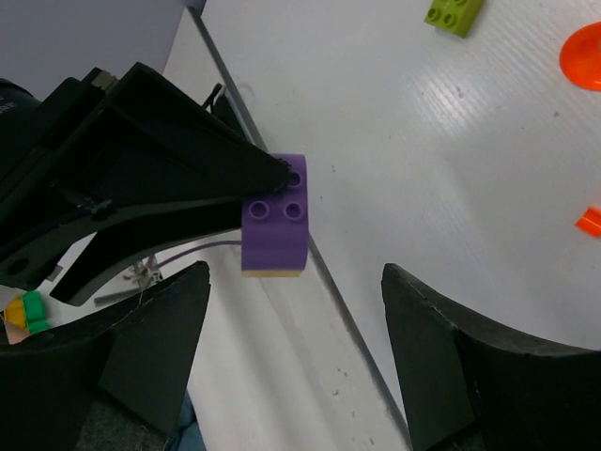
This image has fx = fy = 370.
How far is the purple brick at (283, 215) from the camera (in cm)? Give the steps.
Real size ≈ 3.1 cm
Edge pixels: (241, 215), (307, 215)
Size in pixels = 307 − 241 = 66 px
Depth = focal length × real size ÷ size in pixels = 370 × 3.1 ÷ 66 = 17.4 cm
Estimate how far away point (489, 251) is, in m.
0.305
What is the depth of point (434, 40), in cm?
31.9
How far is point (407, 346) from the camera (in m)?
0.110
